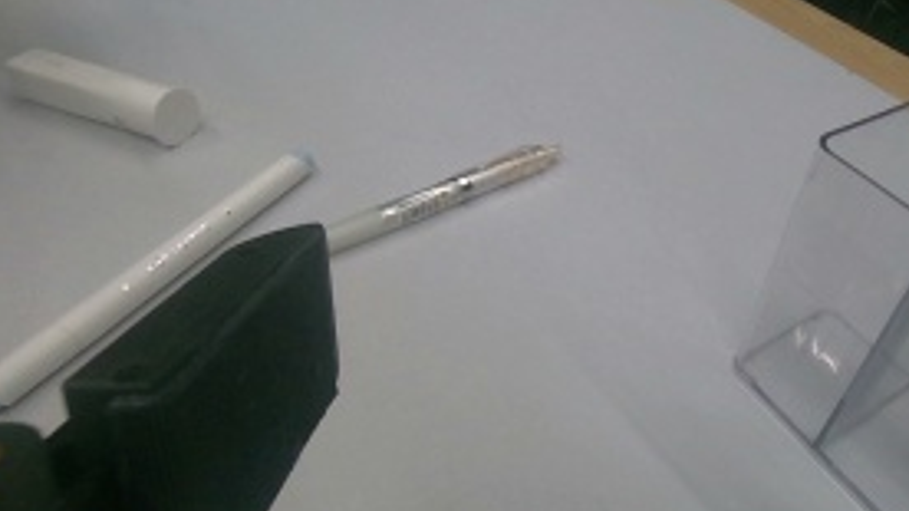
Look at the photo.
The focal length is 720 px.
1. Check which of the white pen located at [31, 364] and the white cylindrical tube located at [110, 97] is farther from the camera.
The white cylindrical tube is the farther one.
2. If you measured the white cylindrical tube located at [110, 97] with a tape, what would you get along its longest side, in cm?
About 9 centimetres, I think.
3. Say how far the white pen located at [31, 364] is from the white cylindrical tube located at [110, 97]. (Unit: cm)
Close to 14 centimetres.
